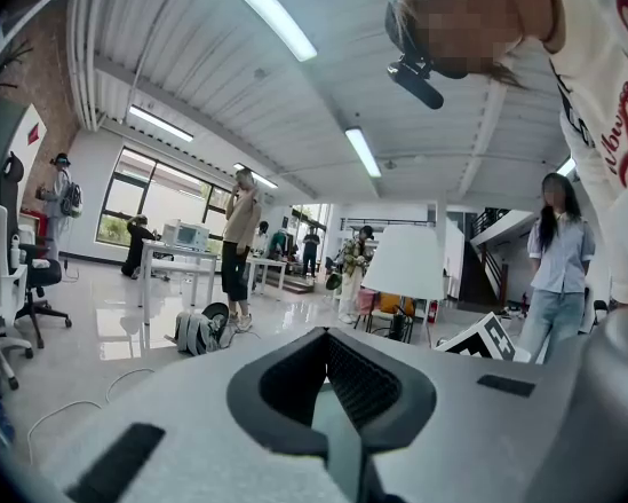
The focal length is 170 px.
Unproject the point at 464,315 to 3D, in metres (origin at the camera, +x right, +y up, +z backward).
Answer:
(3.397, -1.506, -3.013)

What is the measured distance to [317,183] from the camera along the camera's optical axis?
4.388 meters

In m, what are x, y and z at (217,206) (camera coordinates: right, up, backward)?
(-2.891, 1.313, -4.740)

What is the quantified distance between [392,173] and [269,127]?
2.546 meters

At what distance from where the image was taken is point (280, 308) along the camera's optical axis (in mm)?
2901

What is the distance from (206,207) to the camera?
175.27 inches

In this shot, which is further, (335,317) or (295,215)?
(295,215)

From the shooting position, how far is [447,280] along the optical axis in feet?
16.320

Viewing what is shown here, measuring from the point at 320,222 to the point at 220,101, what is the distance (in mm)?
4451

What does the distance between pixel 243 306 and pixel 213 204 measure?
12.901 ft

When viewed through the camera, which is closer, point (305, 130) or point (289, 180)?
point (305, 130)

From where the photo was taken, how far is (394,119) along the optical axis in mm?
1841

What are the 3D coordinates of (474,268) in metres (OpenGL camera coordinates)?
(6.168, -0.738, -5.159)

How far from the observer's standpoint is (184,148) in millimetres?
3173

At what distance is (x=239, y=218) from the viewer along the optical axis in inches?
73.84

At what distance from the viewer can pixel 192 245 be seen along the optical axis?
170.7 centimetres

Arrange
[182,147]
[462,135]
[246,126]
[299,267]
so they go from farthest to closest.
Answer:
[299,267] → [182,147] → [246,126] → [462,135]

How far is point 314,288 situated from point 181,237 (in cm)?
363.3

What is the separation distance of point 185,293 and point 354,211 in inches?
194.26

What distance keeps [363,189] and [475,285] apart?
18.592ft

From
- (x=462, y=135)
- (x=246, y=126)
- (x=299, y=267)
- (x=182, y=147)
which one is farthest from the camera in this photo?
(x=299, y=267)

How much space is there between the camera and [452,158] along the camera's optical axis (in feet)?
7.233

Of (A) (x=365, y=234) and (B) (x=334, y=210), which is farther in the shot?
(B) (x=334, y=210)
